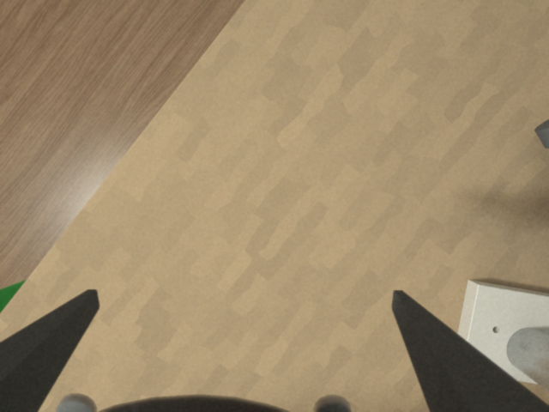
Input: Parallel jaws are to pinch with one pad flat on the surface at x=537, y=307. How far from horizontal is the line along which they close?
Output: ~90°
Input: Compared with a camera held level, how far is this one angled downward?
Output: ~87°
